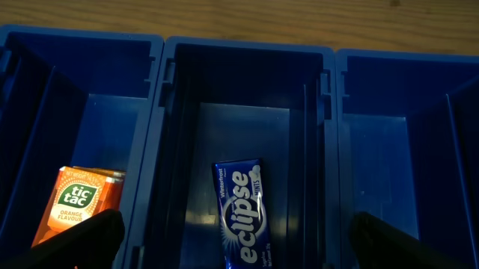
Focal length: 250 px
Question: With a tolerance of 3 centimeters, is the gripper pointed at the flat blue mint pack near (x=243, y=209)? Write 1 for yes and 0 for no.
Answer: 0

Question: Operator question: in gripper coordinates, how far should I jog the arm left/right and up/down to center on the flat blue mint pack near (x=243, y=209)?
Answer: Right: 0.3 centimeters, down: 5.0 centimeters

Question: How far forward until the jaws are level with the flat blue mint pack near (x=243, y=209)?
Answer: Approximately 5.1 centimeters

